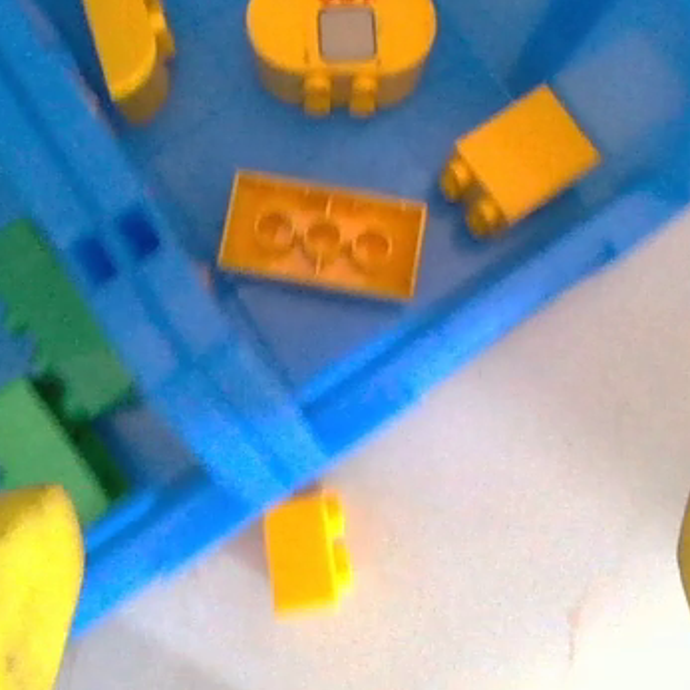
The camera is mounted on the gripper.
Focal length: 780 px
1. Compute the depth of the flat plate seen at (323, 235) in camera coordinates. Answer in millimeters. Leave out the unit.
257
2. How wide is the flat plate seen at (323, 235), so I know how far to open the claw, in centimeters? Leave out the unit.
3.2
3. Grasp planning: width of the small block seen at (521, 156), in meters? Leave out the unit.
0.033
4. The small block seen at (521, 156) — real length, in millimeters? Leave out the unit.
46
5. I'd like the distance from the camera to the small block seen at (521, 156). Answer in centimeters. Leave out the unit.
25.4
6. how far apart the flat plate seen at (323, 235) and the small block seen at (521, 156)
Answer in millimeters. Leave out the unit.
70
